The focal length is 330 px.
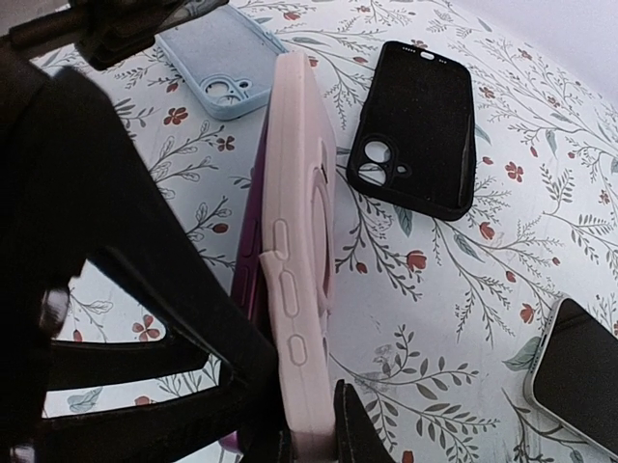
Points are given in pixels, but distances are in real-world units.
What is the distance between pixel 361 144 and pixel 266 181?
11.7 cm

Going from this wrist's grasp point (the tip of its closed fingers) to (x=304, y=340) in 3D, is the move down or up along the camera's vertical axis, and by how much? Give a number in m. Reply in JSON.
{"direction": "up", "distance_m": 0.027}

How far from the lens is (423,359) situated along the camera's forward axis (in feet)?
0.481

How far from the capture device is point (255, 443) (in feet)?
0.201

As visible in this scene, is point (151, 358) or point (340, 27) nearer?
point (151, 358)

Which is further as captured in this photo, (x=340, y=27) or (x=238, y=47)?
(x=340, y=27)

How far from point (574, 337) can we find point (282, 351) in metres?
0.182

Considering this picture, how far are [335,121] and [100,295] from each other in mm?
173

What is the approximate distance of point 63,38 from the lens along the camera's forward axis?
48mm

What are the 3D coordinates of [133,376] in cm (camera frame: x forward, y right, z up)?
(8.1, -5.2, -4.3)

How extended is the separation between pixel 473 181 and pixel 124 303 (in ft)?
0.667

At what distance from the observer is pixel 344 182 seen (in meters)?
0.184

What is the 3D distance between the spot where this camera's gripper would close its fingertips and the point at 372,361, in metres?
0.059

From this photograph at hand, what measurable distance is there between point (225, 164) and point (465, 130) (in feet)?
0.522

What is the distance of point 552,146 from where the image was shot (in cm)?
21.7

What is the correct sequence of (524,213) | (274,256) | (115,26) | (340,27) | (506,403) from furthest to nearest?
(340,27) > (524,213) > (506,403) > (274,256) > (115,26)

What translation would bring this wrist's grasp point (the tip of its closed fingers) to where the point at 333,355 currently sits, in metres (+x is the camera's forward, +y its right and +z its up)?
(0.052, 0.009, -0.006)

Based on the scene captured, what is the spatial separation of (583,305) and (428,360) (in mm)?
125

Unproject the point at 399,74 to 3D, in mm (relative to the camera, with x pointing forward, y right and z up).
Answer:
(221, 66, 116)

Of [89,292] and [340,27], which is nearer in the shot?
[89,292]

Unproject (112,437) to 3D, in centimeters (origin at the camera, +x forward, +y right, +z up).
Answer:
(4.2, -3.4, -3.6)

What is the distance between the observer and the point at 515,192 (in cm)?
19.2

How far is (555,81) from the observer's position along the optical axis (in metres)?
0.262

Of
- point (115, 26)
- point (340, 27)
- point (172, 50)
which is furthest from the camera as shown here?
point (340, 27)

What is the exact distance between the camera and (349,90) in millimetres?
216

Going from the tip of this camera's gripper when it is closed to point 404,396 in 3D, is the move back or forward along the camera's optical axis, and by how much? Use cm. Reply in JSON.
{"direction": "forward", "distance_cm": 4.5}

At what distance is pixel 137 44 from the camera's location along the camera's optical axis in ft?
0.212
